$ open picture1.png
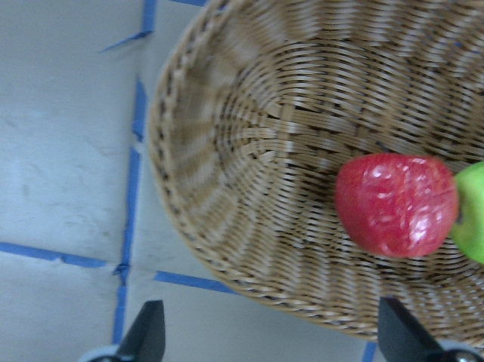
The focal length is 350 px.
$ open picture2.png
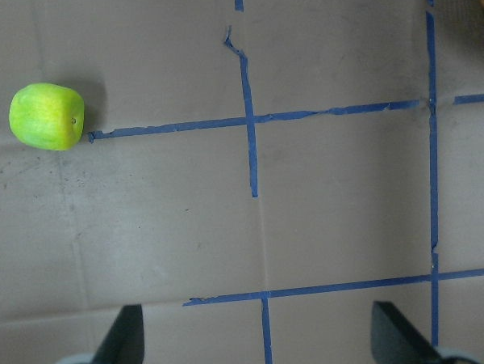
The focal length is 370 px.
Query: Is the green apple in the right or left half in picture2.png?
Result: left
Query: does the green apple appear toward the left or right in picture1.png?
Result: right
